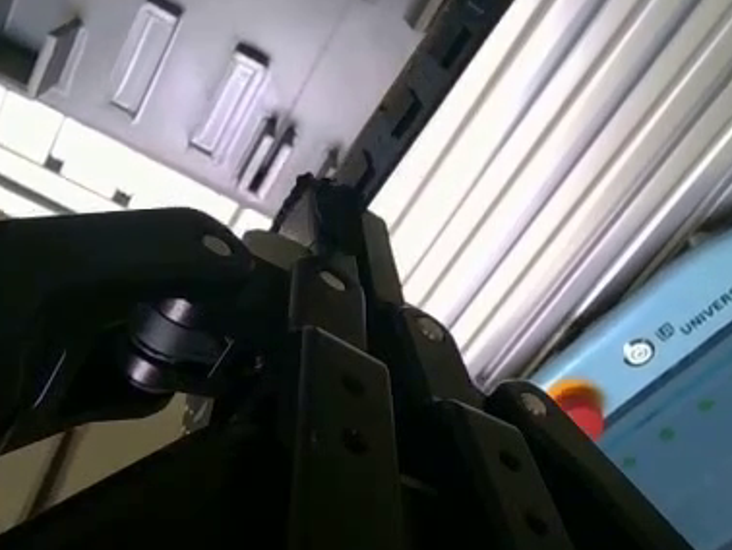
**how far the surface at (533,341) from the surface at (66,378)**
397 millimeters

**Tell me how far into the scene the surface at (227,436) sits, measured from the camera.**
86 millimeters

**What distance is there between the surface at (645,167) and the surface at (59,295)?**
384 millimeters

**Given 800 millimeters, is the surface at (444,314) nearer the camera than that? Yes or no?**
yes

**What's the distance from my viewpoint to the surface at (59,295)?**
84 millimeters

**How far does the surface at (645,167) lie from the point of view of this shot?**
417 millimeters

